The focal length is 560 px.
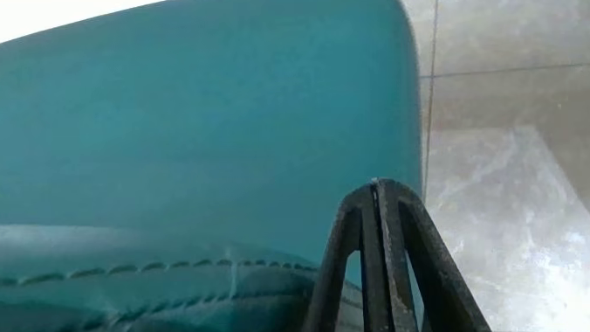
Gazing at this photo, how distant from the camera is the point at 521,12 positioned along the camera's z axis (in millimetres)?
1232

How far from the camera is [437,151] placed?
40.80 inches

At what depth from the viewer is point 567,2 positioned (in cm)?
123.2

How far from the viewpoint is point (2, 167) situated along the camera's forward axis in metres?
0.34

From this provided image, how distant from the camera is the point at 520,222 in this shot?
0.88 metres

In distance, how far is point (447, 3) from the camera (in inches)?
51.67

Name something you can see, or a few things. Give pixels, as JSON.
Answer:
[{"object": "teal bar stool", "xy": [120, 157]}]

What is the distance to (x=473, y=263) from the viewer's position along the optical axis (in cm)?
87.5

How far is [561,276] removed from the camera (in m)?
0.81
